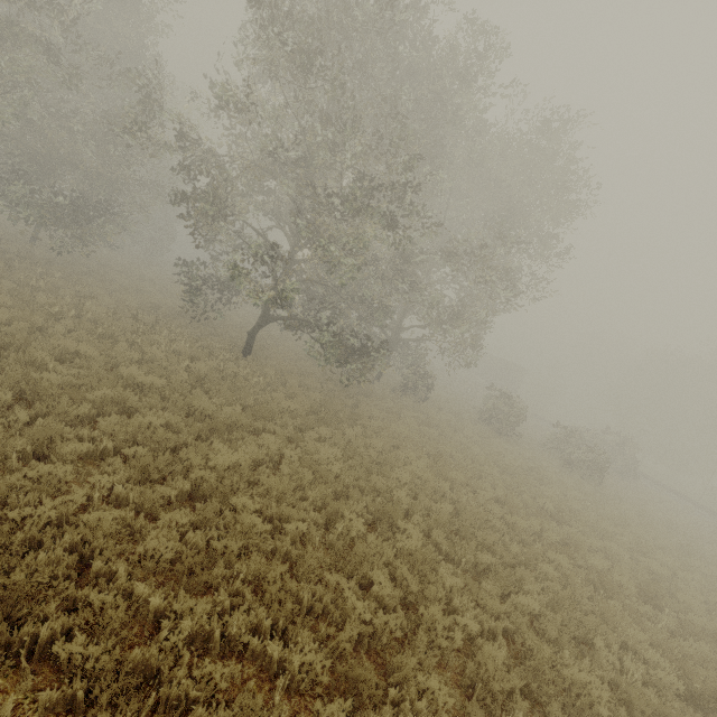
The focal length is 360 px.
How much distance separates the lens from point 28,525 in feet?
15.2

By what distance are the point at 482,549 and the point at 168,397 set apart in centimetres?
906

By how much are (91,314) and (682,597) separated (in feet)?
71.2

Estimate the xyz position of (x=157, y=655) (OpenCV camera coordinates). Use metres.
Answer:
(-2.18, 3.23, 3.89)

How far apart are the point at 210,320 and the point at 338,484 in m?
15.0

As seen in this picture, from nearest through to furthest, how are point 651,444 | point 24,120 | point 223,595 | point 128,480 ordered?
point 223,595
point 128,480
point 24,120
point 651,444

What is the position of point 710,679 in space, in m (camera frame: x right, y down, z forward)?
(6.96, 6.34, 7.08)

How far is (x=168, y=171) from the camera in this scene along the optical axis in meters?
23.5

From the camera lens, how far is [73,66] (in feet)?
43.1

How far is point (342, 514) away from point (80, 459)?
213 inches

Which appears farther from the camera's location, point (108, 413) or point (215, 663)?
point (108, 413)

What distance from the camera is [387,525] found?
26.7 feet

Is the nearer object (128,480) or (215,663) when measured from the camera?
(215,663)

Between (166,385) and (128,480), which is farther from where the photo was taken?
(166,385)

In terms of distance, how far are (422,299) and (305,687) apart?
16531mm

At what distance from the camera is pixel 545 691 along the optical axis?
5.60 m

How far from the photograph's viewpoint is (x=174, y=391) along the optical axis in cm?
1056

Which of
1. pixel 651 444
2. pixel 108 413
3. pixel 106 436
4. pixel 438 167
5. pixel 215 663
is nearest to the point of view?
pixel 215 663

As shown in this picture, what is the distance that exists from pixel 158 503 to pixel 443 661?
5.32 m

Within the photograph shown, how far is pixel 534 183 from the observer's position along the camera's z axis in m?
18.4

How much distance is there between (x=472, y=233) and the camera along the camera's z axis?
15406 mm
